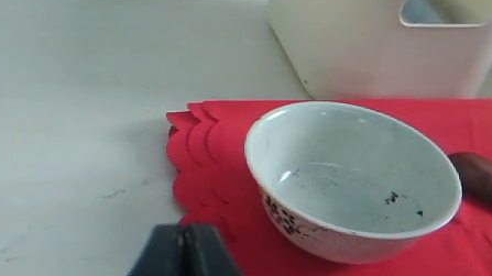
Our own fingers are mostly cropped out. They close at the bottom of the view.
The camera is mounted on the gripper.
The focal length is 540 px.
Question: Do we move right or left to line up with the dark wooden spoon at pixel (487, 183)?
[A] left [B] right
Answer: [B]

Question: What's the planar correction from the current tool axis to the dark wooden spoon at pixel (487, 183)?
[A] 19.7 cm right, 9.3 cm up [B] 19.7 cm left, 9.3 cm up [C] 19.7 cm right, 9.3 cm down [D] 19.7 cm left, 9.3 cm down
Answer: [C]

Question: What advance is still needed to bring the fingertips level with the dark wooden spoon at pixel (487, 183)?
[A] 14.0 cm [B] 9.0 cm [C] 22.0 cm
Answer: [C]

